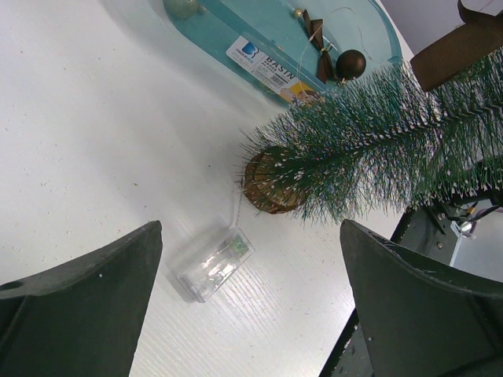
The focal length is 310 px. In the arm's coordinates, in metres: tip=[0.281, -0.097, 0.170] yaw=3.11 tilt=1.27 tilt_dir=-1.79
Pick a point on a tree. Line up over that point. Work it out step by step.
Tree: pixel (388, 144)
Going straight down, the gripper lands at: (161, 261)
Offset right in the picture ~ 0.132 m
Offset up in the picture ~ 0.083 m
Picture right, in the arm's axes = (cos(yaw), sin(yaw)) = (cos(3.11), sin(3.11)) = (-1.000, 0.032)
Picture up, in the arm's axes = (-sin(yaw), cos(yaw)) = (-0.032, -1.000)
Move = offset right * picture right + offset up * picture up = 0.132 * (-1.000, 0.032) + 0.083 * (-0.032, -1.000) = (-0.135, -0.079) m
Target = tip + move = (0.281, -0.097) + (-0.135, -0.079) = (0.146, -0.176) m
Length of the move = sqrt((-0.135)**2 + (-0.079)**2) = 0.156 m
Lined up to begin with (within 0.02 m)? 0.156 >= 0.02, so no
